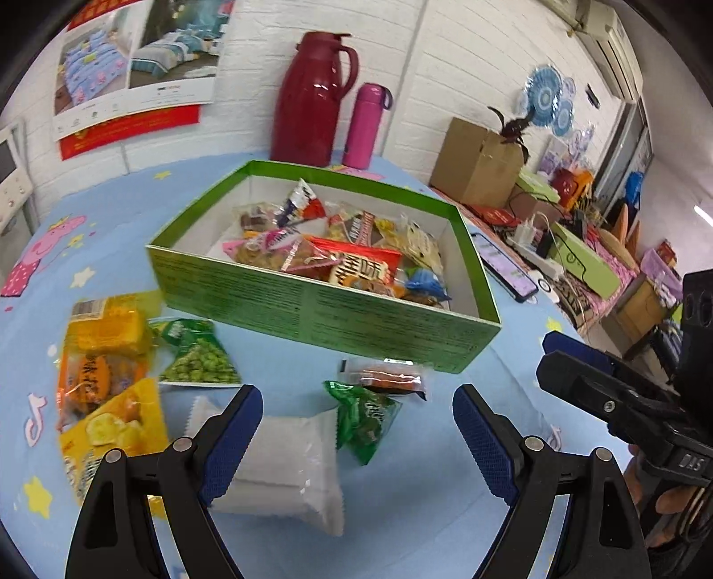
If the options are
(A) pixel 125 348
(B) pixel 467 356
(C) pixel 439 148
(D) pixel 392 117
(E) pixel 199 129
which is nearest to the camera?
(A) pixel 125 348

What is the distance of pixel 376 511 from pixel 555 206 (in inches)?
42.95

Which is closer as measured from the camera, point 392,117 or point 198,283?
point 198,283

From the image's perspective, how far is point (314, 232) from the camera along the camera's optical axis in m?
0.318

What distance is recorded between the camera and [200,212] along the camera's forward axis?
22.4cm

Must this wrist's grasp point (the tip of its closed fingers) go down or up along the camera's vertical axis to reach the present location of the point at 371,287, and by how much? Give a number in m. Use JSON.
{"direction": "up", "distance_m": 0.055}

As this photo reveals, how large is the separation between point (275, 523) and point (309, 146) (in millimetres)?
562

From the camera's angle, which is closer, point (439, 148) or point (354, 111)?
point (354, 111)

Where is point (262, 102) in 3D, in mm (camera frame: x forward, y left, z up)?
(436, 204, 454)

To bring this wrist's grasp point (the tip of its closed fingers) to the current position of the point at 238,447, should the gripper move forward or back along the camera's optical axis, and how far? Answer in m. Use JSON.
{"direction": "back", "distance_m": 0.048}

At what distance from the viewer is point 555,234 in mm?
563

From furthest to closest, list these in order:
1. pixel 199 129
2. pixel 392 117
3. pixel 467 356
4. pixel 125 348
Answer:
1. pixel 392 117
2. pixel 199 129
3. pixel 467 356
4. pixel 125 348

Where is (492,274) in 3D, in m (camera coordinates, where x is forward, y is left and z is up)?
(0.352, -0.189, 0.055)

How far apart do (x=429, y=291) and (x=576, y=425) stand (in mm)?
229

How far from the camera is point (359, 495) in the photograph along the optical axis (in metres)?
0.149

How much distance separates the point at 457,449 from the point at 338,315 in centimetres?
13.6

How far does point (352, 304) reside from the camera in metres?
0.178

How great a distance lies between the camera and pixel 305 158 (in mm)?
472

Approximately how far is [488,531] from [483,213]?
783 millimetres

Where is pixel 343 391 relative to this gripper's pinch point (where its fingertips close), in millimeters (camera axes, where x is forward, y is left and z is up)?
(29, 8, -12)

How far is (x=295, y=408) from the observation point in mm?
181

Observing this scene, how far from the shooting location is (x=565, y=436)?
20.1 centimetres

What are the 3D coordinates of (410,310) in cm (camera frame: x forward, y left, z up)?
(17.7, -3.4, 0.2)

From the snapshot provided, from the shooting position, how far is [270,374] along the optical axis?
0.193 meters

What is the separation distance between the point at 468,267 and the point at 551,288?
0.434 m

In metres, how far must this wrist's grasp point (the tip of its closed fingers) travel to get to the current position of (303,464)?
0.058

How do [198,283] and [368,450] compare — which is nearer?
[368,450]
